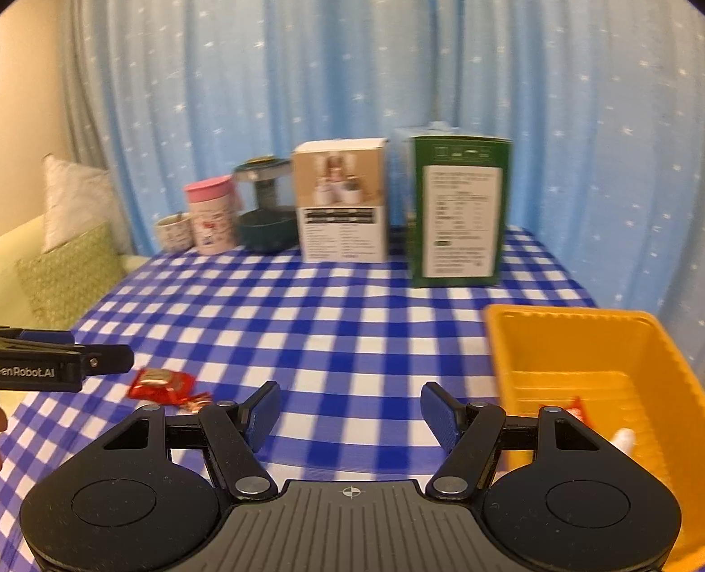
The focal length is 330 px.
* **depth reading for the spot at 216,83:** 0.75 m
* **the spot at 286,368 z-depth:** 0.33 m
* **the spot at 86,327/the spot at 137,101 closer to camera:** The spot at 86,327
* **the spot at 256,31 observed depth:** 0.64 m
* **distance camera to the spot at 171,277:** 0.53 m
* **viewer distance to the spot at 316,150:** 0.46 m
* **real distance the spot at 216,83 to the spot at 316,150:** 0.56 m
